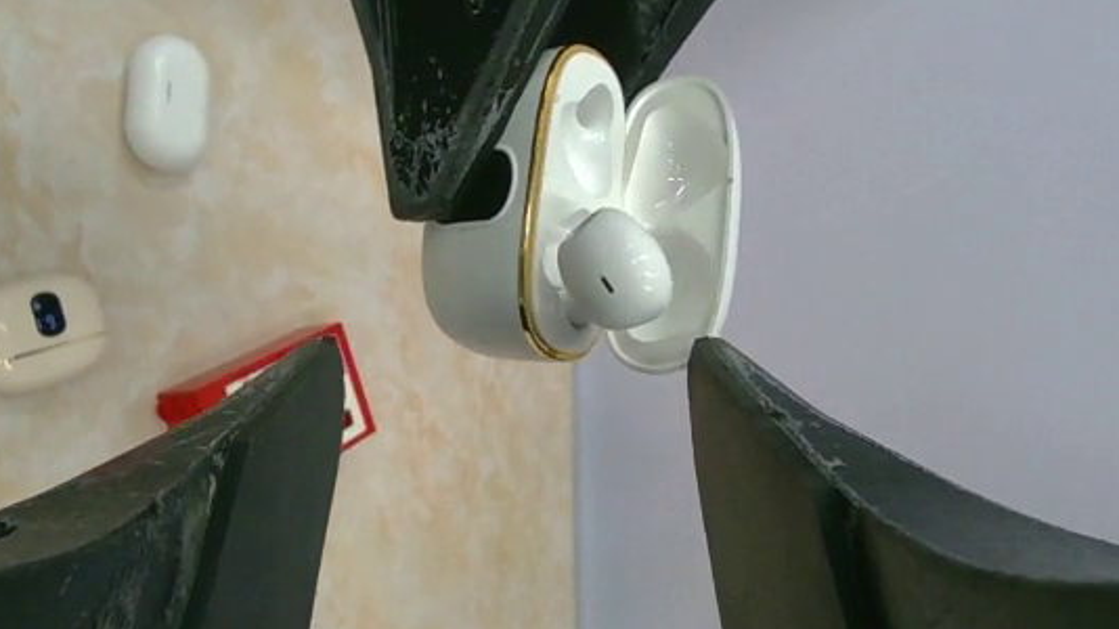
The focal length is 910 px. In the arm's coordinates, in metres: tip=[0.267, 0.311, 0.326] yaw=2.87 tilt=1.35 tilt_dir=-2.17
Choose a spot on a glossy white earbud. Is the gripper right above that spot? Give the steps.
Glossy white earbud: at (617, 282)
Where the gripper would land: (517, 362)
Error right in the picture ≈ -0.007 m (as if seen from straight overhead; perspective puts the point's pixel right of the landing spot)
Error up in the picture ≈ 0.008 m
Picture right, in the arm's axes = (cos(yaw), sin(yaw)) = (cos(2.87), sin(2.87)) = (-0.963, 0.268)
Picture up, in the arm's axes = (-sin(yaw), cos(yaw)) = (-0.268, -0.963)
Move = error right · picture right + error up · picture up = -0.007 · (-0.963, 0.268) + 0.008 · (-0.268, -0.963) = (0.005, -0.010) m
Goal = tip + move = (0.267, 0.311) + (0.005, -0.010) = (0.272, 0.301) m
Distance to move = √(0.005² + (-0.010)²) = 0.011 m
Lined up (within 0.02 m)? 0.011 < 0.02, so yes
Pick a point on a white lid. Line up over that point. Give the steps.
White lid: at (679, 198)
Where the gripper would land: (517, 362)
Error right in the picture ≈ 0.015 m
Error up in the picture ≈ 0.028 m
Picture right, in the arm's axes = (cos(yaw), sin(yaw)) = (cos(2.87), sin(2.87)) = (-0.963, 0.268)
Picture up, in the arm's axes = (-sin(yaw), cos(yaw)) = (-0.268, -0.963)
Move = error right · picture right + error up · picture up = 0.015 · (-0.963, 0.268) + 0.028 · (-0.268, -0.963) = (-0.022, -0.023) m
Goal = tip + move = (0.267, 0.311) + (-0.022, -0.023) = (0.245, 0.288) m
Distance to move = √((-0.022)² + (-0.023)²) = 0.032 m
Already lined up (within 0.02 m)? 0.032 ≥ 0.02, so no
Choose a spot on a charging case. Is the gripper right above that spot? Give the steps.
Charging case: at (594, 152)
Where the gripper would land: (517, 362)
Error right in the picture ≈ 0.004 m
Error up in the picture ≈ 0.035 m
Picture right, in the arm's axes = (cos(yaw), sin(yaw)) = (cos(2.87), sin(2.87)) = (-0.963, 0.268)
Picture up, in the arm's axes = (-sin(yaw), cos(yaw)) = (-0.268, -0.963)
Move = error right · picture right + error up · picture up = 0.004 · (-0.963, 0.268) + 0.035 · (-0.268, -0.963) = (-0.013, -0.033) m
Goal = tip + move = (0.267, 0.311) + (-0.013, -0.033) = (0.254, 0.278) m
Distance to move = √((-0.013)² + (-0.033)²) = 0.035 m
Lined up (within 0.02 m)? 0.035 ≥ 0.02, so no
